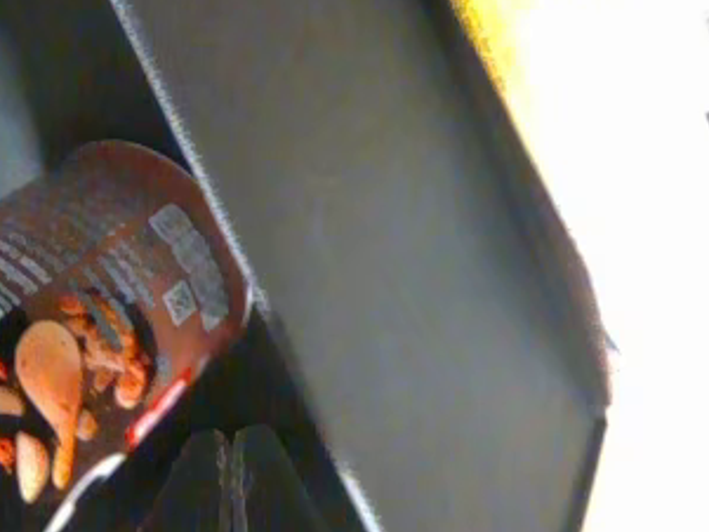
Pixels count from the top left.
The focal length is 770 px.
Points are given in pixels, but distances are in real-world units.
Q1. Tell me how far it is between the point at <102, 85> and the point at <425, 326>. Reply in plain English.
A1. Around 114 millimeters.

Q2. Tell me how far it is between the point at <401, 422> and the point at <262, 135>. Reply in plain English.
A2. Around 44 millimeters.

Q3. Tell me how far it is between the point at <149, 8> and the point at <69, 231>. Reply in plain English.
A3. Around 91 millimeters.

